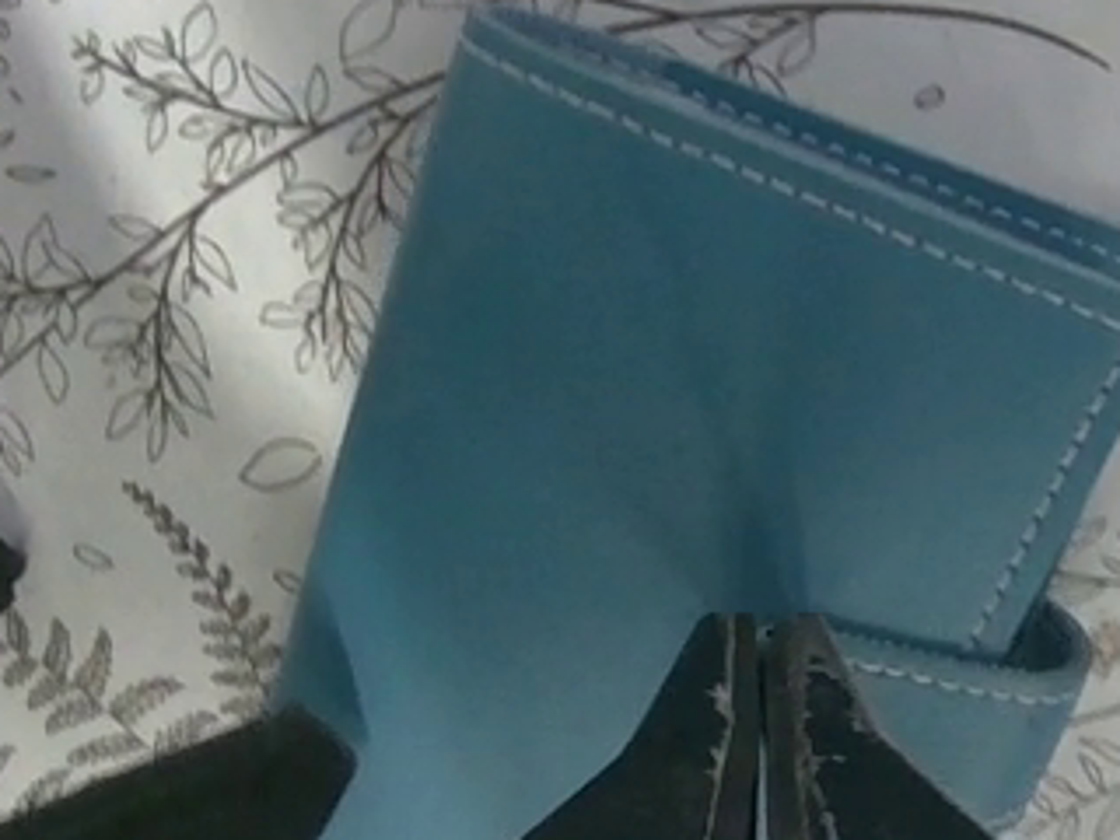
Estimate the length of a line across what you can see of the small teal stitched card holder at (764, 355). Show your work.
True size ~ 8.2 cm
Edge pixels: (347, 435), (1084, 644)
Size in pixels = sqrt((1084 - 347)**2 + (644 - 435)**2) = 766 px
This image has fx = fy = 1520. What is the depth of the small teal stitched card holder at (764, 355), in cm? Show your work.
Depth = focal length * true size / size in pixels = 1520 * 8.2 / 766 = 16.3 cm
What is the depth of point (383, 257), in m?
0.169
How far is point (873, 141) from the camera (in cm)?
15.7
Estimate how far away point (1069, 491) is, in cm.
15.1
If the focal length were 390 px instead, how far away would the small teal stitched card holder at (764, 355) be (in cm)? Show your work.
Depth = focal length * true size / size in pixels = 390 * 8.2 / 766 = 4.2 cm
